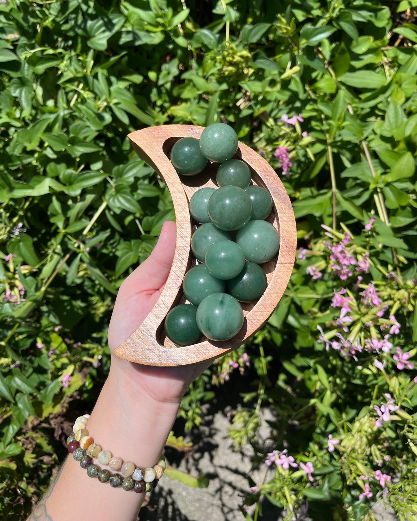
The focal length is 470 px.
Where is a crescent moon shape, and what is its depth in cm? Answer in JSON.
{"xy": [172, 292], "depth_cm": 29.0}
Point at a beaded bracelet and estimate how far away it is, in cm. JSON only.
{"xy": [114, 463], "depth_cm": 31.6}
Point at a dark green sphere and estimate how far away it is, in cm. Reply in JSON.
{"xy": [182, 325], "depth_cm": 27.6}
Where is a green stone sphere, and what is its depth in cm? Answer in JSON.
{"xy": [220, 316], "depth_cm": 26.1}
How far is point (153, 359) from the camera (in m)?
0.27
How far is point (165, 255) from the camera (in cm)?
33.1
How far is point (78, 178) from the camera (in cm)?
36.9
